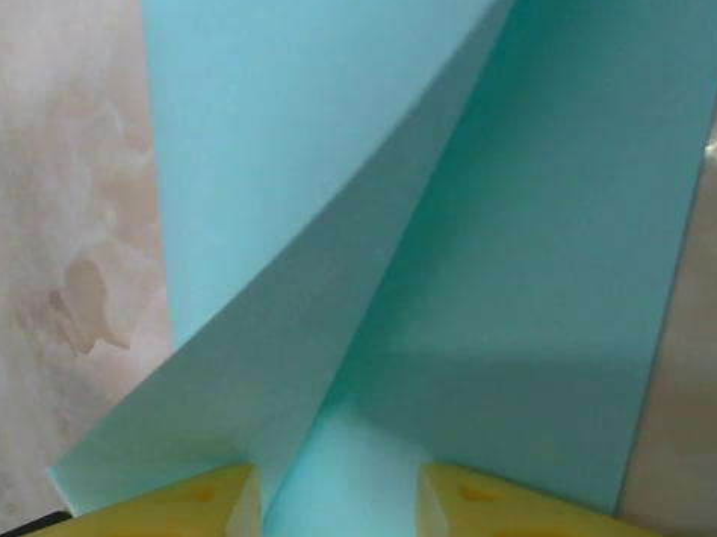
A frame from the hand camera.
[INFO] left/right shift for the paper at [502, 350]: 2.2cm to the right
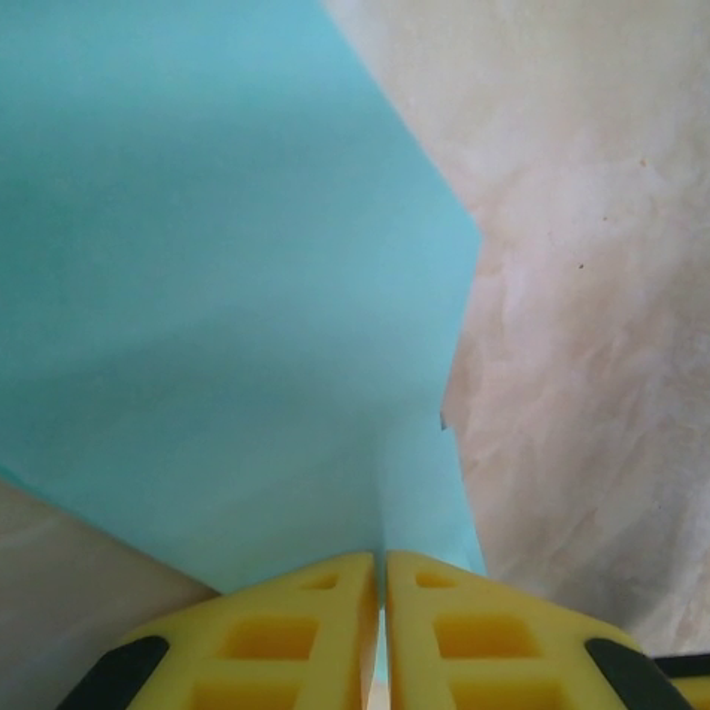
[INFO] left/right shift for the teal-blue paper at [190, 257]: 2.0cm to the left
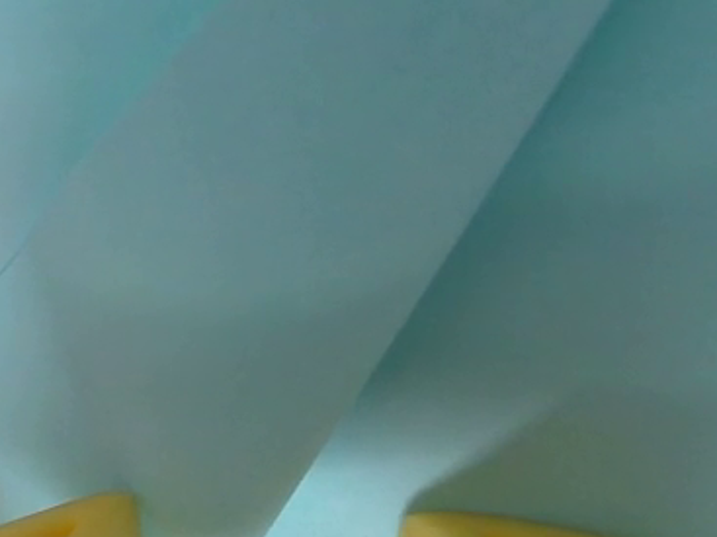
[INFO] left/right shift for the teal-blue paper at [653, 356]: 3.3cm to the right
